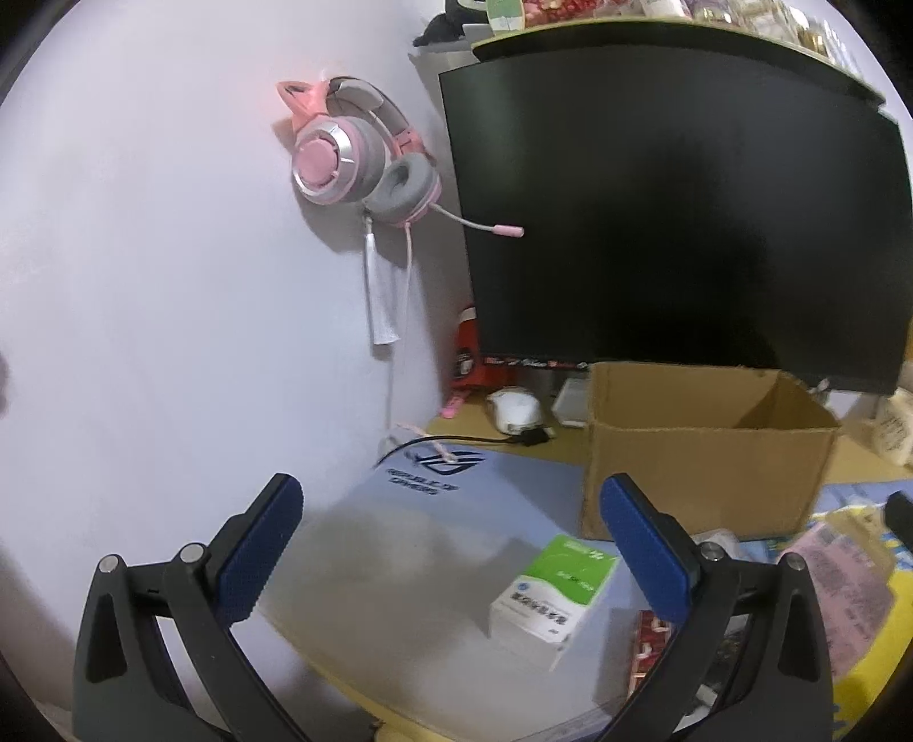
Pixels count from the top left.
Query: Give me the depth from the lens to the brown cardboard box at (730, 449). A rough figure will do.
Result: 17 cm
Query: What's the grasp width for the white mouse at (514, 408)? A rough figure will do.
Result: 6 cm
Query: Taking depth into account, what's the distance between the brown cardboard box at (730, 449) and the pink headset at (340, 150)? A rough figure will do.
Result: 38 cm
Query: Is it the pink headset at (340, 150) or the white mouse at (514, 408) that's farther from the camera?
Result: The white mouse
